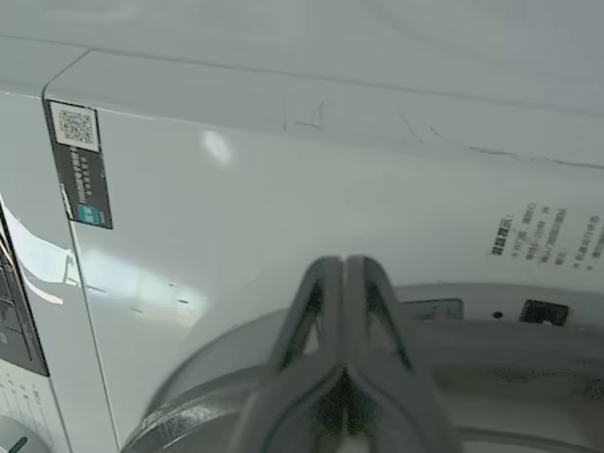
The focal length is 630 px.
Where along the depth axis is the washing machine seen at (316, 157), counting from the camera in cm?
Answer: Around 26.4 centimeters
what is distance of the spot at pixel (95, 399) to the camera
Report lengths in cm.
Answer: Around 40.6 centimeters
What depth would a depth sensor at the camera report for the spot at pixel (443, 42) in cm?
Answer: Around 34.8 centimeters
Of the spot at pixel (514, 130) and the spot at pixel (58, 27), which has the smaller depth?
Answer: The spot at pixel (514, 130)
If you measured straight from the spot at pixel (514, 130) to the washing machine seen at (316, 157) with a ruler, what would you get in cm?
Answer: Around 8.6 centimeters
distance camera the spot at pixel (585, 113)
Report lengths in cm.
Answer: Around 28.4 centimeters
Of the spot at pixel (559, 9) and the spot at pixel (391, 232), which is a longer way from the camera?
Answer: The spot at pixel (559, 9)
